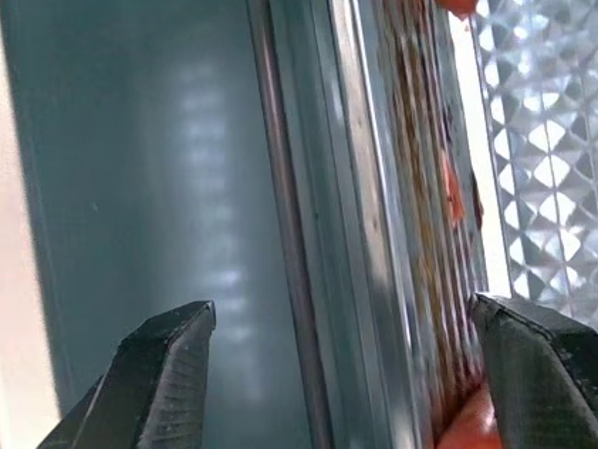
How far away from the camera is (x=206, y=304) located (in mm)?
106

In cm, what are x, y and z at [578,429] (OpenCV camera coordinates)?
(3.3, 2.4, 6.4)

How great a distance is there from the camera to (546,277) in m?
0.249

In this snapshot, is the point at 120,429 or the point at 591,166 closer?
the point at 120,429

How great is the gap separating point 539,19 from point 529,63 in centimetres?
1.9

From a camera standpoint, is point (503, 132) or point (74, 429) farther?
point (503, 132)

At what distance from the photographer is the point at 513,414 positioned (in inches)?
3.29

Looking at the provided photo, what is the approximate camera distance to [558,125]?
248 mm

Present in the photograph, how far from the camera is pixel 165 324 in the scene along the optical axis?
0.294 ft

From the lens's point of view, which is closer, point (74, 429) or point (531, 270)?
point (74, 429)

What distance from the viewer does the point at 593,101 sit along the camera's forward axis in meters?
0.242

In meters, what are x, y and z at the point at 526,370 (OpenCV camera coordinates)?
(0.033, 0.021, 0.079)

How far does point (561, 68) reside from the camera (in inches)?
9.72

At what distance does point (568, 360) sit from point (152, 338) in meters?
0.057

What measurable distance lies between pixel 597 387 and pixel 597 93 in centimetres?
21.2

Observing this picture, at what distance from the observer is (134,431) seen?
0.063 metres

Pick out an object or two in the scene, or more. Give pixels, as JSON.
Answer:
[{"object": "sausage tray", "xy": [401, 255]}]
